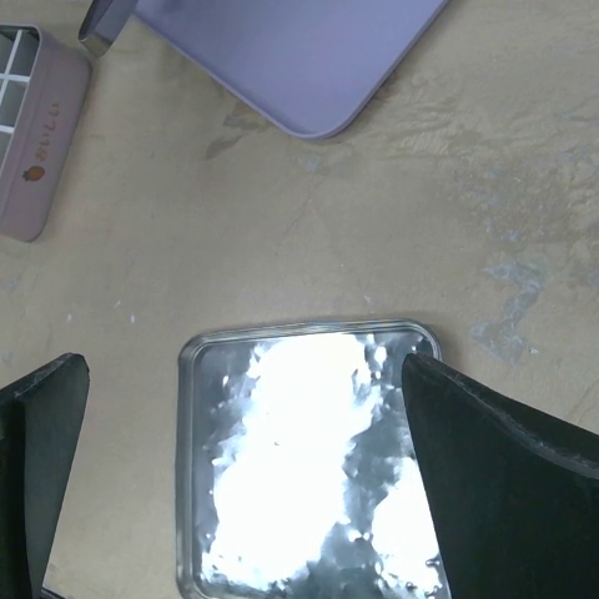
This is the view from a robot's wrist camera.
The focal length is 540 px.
how much further does the gripper need to advance to be level with the pink gridded box at pixel (3, 81)
Answer in m. No need to be exact. Tell me briefly.
Around 0.37m forward.
Side offset from my fingertips to the pink gridded box at pixel (3, 81), in m? No need to be exact. Tell me briefly.
It comes to 0.22m to the left.
